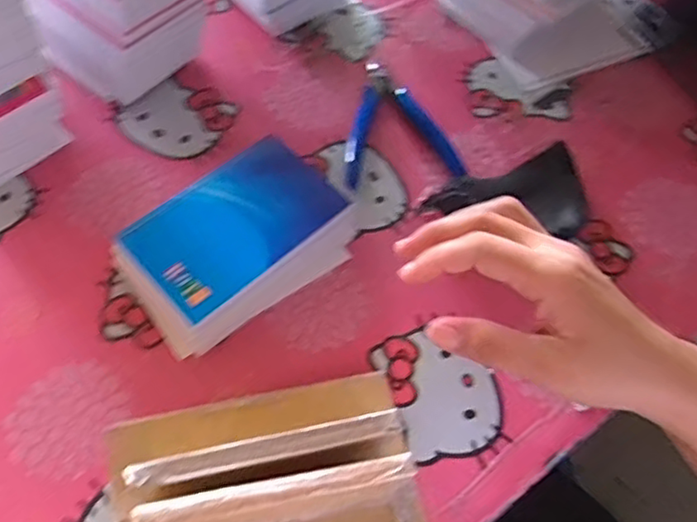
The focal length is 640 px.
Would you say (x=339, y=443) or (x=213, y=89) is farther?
(x=213, y=89)

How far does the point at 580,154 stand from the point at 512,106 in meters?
0.065

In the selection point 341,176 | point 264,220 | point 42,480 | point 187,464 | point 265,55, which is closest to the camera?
point 187,464

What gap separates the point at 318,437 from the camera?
297 millimetres

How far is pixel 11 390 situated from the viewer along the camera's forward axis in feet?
1.168

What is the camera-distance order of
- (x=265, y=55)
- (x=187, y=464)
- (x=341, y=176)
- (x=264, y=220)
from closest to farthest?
(x=187, y=464), (x=264, y=220), (x=341, y=176), (x=265, y=55)

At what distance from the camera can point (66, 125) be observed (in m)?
0.447

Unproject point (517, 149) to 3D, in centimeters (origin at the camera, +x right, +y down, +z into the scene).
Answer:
(12.7, -8.6, 50.1)

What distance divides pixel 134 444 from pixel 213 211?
147mm

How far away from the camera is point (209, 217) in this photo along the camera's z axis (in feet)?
1.299

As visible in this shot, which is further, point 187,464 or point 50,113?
point 50,113

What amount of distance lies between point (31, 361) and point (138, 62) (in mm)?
215

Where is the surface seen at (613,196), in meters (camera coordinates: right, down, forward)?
(0.191, -0.048, 0.486)

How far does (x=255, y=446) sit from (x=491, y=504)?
0.153 m

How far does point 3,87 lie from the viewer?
0.380 metres

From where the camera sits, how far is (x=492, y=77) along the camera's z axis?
1.739 ft

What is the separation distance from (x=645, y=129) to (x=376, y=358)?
0.971ft

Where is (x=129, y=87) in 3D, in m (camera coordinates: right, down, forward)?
(-0.161, -0.128, 0.451)

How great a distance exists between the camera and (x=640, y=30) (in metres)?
0.574

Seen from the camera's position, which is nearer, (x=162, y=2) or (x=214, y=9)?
(x=162, y=2)

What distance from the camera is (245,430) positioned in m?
0.357

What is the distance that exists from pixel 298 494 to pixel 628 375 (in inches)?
6.10

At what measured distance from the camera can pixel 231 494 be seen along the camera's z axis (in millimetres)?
279
